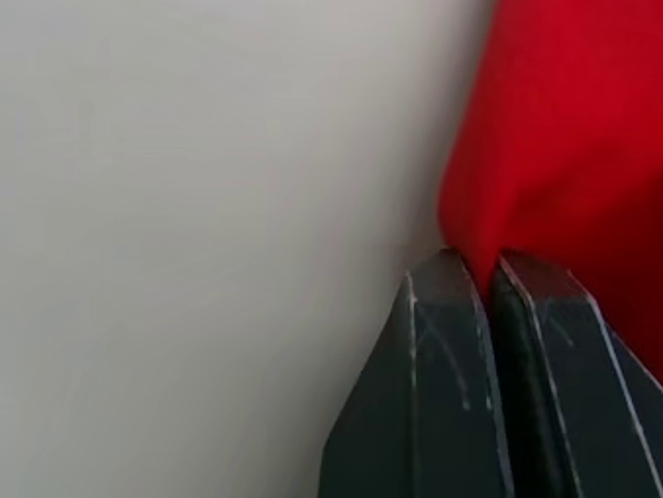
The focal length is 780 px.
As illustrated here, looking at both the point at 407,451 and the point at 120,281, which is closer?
the point at 407,451

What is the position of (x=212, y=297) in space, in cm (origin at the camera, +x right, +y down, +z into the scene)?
(-1.5, 0.6, 10.4)

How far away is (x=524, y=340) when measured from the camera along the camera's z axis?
0.226ft

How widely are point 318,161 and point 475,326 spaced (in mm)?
54

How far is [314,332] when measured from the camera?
0.336 feet

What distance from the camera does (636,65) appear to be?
120 mm

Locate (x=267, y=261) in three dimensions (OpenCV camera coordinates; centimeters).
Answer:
(-0.9, 0.2, 10.7)

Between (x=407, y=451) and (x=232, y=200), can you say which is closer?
(x=407, y=451)

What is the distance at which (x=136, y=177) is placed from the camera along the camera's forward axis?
0.373 ft

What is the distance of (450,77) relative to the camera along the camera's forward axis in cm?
13.2

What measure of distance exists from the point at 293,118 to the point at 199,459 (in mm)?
54

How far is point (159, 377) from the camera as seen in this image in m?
0.097

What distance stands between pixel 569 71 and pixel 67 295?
7.8 centimetres

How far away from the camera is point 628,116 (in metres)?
0.111

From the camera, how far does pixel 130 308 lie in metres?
0.102

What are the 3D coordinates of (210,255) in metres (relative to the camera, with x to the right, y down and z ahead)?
(-0.016, 0.001, 0.107)

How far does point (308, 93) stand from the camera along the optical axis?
0.125 m

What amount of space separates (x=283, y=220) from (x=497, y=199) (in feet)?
0.102

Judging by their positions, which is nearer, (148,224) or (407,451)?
(407,451)
